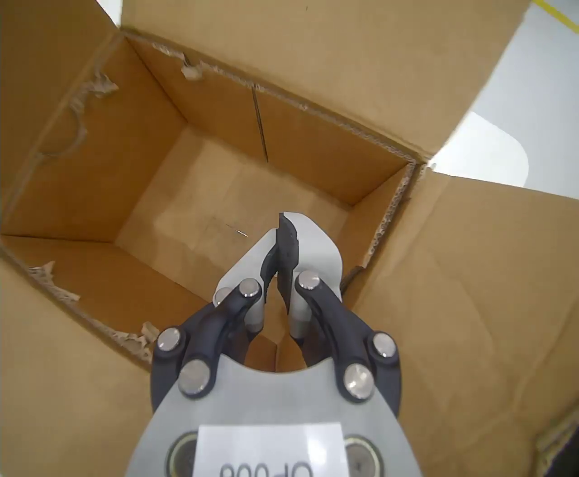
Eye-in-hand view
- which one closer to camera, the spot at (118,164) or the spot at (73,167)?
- the spot at (73,167)
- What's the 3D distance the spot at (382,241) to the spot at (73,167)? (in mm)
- 305 mm
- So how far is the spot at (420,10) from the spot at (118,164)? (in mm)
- 328 mm
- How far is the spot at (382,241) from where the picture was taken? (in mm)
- 157 mm
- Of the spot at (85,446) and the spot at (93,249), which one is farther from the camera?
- the spot at (93,249)
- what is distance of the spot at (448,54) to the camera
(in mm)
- 123 mm
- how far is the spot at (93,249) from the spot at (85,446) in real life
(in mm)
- 210 mm
